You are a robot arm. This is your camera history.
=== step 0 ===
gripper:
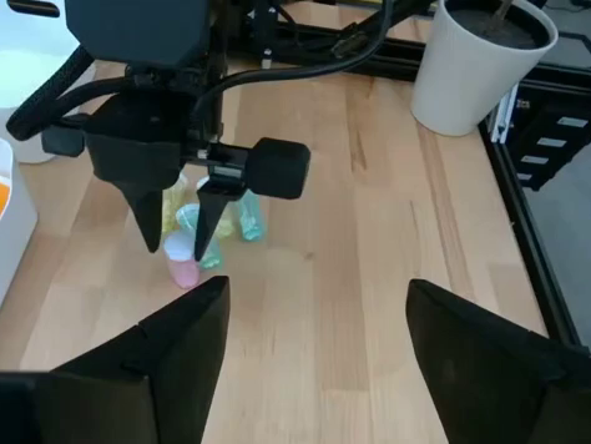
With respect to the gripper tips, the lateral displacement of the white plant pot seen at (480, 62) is 0.204 metres right.
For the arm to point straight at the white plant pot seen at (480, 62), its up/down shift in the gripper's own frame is 0.076 metres up.
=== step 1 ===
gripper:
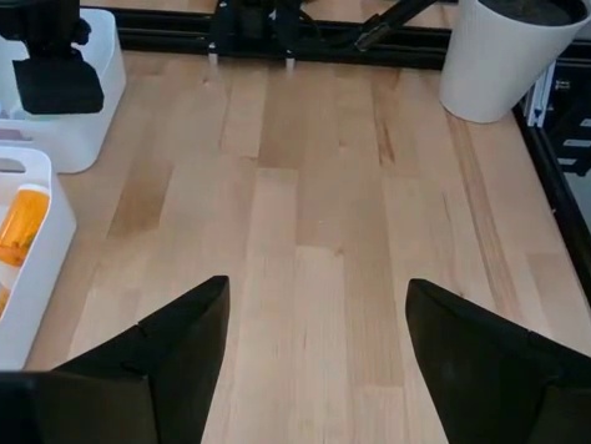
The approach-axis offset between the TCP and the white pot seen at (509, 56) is 0.375 metres.
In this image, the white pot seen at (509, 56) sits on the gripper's right.
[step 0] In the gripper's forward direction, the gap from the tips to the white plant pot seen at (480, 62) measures 0.377 metres.
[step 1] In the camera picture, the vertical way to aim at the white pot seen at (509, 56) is up.
